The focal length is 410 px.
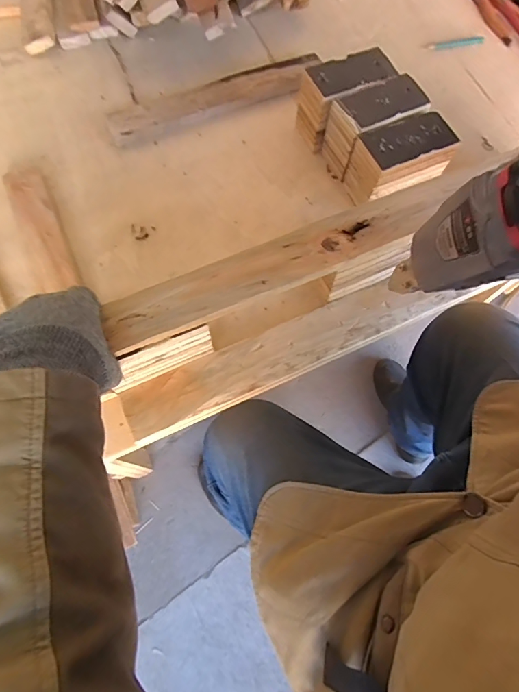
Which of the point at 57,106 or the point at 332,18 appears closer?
the point at 57,106

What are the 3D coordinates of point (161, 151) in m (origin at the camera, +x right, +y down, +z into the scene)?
(-0.142, -0.283, 0.599)

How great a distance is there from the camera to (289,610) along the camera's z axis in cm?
42.3

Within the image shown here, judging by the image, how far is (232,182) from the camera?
1.925 feet

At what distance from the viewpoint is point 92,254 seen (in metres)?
0.54

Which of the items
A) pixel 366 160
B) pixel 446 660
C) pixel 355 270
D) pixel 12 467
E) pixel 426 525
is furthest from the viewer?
pixel 366 160

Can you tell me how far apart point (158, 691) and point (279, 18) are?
1325 millimetres

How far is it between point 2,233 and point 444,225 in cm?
53.6

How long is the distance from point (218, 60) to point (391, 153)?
0.35 m

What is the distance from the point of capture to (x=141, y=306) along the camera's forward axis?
15.82 inches

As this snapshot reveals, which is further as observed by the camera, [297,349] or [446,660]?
[297,349]

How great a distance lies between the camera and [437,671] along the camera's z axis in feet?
0.64

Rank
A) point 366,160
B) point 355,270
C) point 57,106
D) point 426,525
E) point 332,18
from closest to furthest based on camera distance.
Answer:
point 426,525 → point 355,270 → point 366,160 → point 57,106 → point 332,18

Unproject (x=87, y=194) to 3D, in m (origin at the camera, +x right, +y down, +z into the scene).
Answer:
(-0.237, -0.208, 0.566)

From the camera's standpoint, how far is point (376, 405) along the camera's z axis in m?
1.08

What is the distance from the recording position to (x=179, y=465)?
3.356ft

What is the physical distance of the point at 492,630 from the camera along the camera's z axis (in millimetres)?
189

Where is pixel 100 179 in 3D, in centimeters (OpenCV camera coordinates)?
(-22.2, -23.2, 57.5)

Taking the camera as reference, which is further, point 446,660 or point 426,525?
point 426,525

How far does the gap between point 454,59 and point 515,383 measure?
0.55 m

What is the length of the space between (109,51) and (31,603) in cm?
76.8

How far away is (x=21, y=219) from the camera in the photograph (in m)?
0.54

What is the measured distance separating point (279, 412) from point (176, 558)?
1.875 feet
